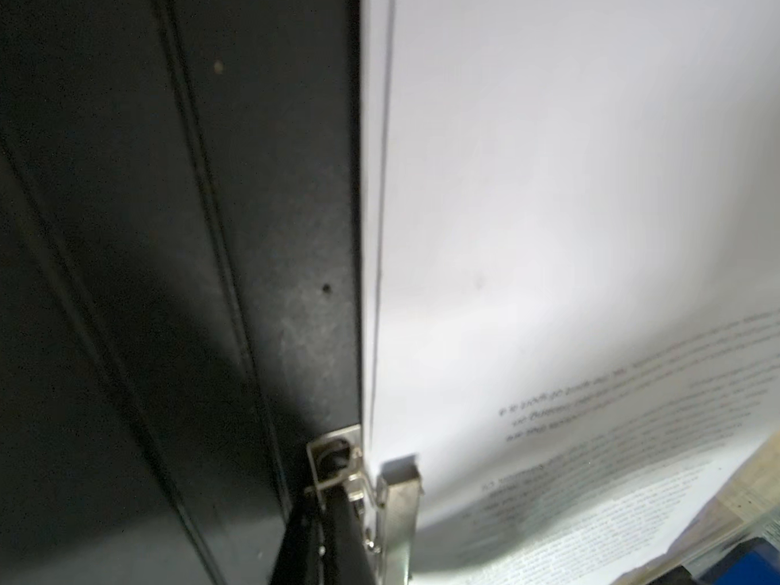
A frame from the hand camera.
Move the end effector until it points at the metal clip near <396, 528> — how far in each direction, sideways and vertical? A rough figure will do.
2 centimetres to the right, 2 centimetres down

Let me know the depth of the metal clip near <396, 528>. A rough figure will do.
11 centimetres

